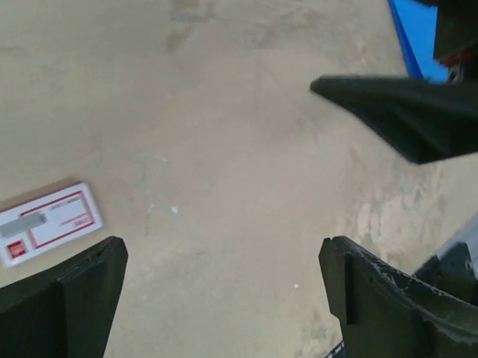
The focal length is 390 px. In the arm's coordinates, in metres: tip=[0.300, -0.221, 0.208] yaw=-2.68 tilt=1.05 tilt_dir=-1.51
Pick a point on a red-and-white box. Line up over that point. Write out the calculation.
Red-and-white box: at (43, 223)
Spot straight below the gripper: (98, 230)
Error right in the picture ≈ -0.040 m
Error up in the picture ≈ 0.005 m
Picture right, in the arm's axes = (cos(yaw), sin(yaw)) = (cos(-2.68), sin(-2.68)) = (-0.895, -0.445)
Picture up, in the arm's axes = (-sin(yaw), cos(yaw)) = (0.445, -0.895)
Move = error right * picture right + error up * picture up = -0.040 * (-0.895, -0.445) + 0.005 * (0.445, -0.895) = (0.038, 0.013) m
Goal = tip + move = (0.300, -0.221) + (0.038, 0.013) = (0.338, -0.208) m
Distance to move = sqrt(0.038^2 + 0.013^2) = 0.040 m
Lined up already (within 0.02 m)? 0.040 >= 0.02, so no
